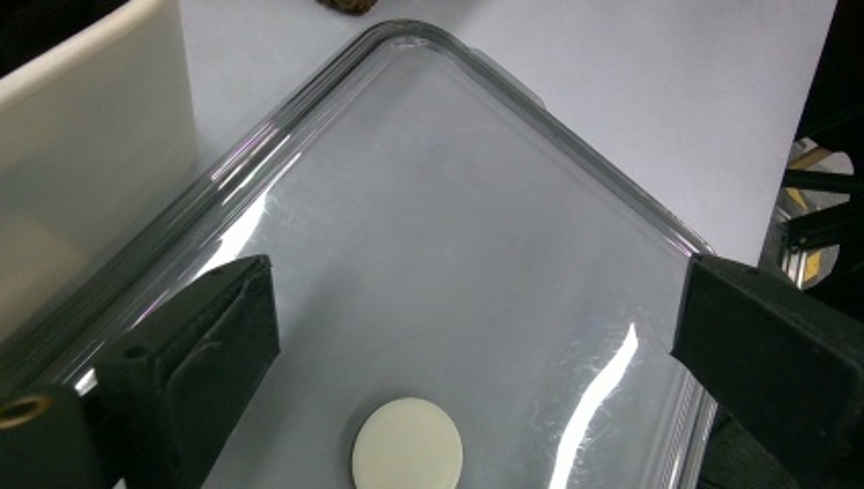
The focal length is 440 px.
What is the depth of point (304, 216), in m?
0.150
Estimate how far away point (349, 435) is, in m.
0.135
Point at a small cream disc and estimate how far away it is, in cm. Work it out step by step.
Pixel: (406, 457)
Edges: (355, 443), (459, 443)
Apparent span = 459 - 355 = 104 px
Real span: about 3.3 cm
Distance from the camera = focal length * real span / apparent span = 440 * 3.3 / 104 = 14.0 cm
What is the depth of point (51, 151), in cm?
7.9
